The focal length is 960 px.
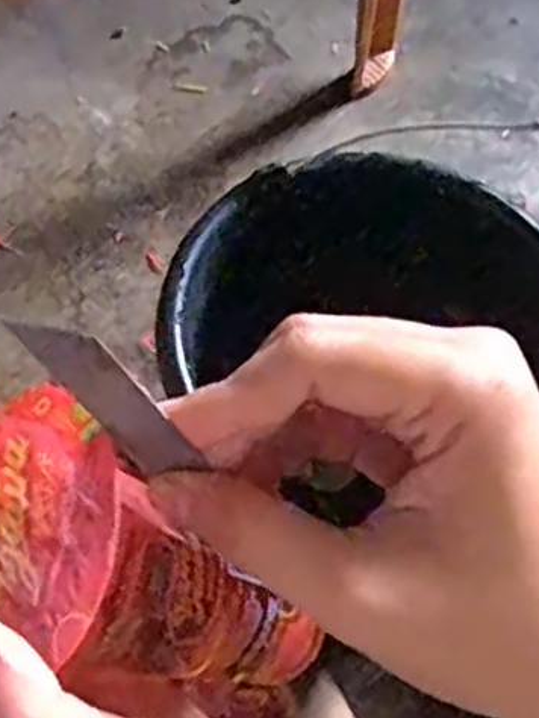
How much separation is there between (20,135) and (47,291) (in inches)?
7.45

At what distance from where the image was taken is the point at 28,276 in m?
0.867

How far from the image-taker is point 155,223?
90.7cm

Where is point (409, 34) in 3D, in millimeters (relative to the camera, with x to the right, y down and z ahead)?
(145, -344, 1026)

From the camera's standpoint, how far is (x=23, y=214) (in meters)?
0.897

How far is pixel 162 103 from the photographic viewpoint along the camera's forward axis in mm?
977

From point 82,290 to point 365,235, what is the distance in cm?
31.7

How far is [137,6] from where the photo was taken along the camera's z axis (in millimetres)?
1023

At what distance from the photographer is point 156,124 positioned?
96.6 cm

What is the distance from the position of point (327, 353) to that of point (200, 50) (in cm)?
87.8

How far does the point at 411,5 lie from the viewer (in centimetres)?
103.6

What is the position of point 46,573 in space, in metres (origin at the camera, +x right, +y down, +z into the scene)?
(-0.049, 0.047, 0.208)

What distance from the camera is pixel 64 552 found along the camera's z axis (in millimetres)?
207

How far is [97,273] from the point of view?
2.856 feet

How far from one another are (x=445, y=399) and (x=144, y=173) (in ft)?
2.538

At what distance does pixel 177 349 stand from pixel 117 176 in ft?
1.284

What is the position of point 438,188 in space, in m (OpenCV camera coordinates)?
(0.110, -0.114, 0.650)
